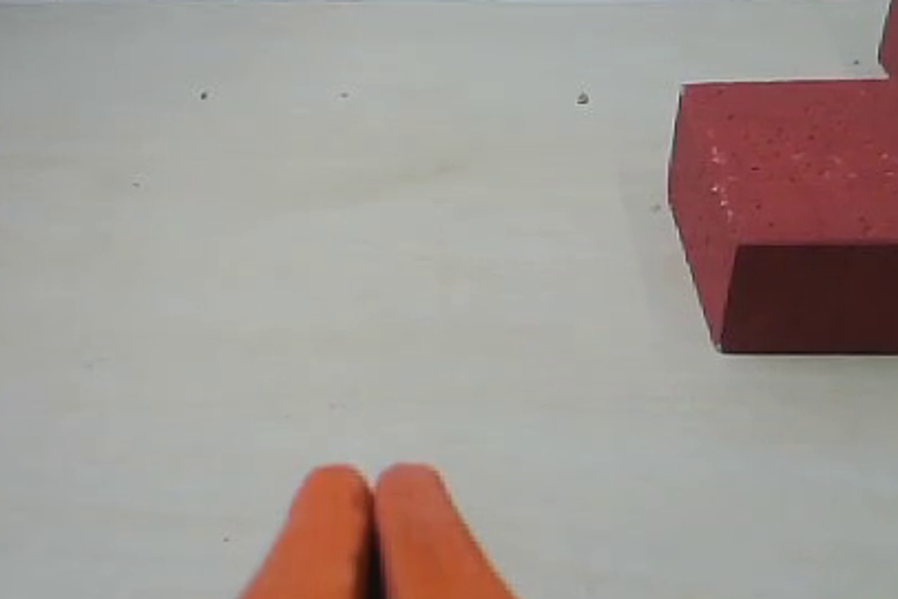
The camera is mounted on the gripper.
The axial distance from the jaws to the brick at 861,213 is 25.7cm.
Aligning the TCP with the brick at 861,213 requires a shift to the right.
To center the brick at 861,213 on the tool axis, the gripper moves 17.0cm right and 4.4cm down.
